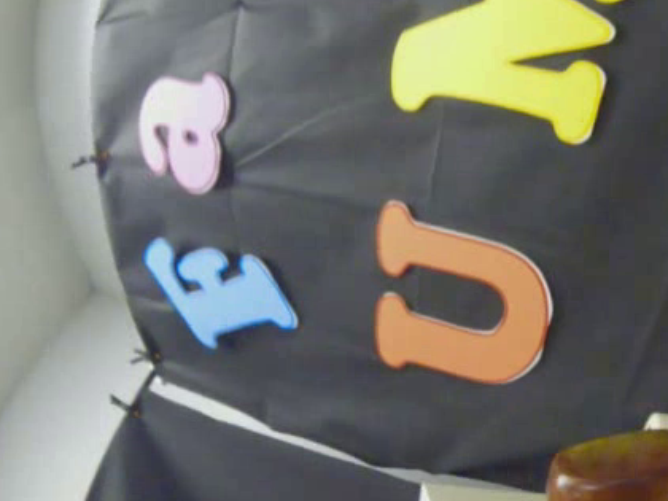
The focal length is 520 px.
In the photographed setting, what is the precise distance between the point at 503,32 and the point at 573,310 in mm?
450

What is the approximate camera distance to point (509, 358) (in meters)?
0.751

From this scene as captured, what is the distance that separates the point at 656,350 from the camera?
60.7 cm

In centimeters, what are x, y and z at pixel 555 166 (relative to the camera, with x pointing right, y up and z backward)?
(27.2, 12.7, -60.5)

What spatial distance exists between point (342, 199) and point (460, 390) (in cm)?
40.9

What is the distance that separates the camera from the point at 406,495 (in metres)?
0.796

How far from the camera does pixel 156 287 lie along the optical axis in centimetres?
116.2

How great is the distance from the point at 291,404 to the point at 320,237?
426 millimetres

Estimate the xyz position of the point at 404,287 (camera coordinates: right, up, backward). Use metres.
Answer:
(0.113, -0.066, -0.808)

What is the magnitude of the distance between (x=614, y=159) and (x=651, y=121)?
0.240 ft

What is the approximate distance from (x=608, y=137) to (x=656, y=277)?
0.224 metres

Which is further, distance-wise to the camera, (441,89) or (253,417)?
(253,417)

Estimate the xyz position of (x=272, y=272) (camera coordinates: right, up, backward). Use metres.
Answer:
(-0.115, -0.041, -0.944)

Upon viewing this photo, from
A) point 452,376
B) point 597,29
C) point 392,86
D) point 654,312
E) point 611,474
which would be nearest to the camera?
point 611,474

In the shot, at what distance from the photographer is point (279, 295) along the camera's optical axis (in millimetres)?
943

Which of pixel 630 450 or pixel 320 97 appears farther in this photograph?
pixel 320 97

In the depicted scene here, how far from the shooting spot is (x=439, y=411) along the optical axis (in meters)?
0.866

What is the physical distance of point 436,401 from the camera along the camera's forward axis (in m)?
0.861

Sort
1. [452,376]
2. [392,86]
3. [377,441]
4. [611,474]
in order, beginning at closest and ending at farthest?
[611,474]
[392,86]
[452,376]
[377,441]

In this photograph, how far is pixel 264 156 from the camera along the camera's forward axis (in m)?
0.867

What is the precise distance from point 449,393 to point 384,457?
0.257 meters

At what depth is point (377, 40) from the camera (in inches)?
26.98
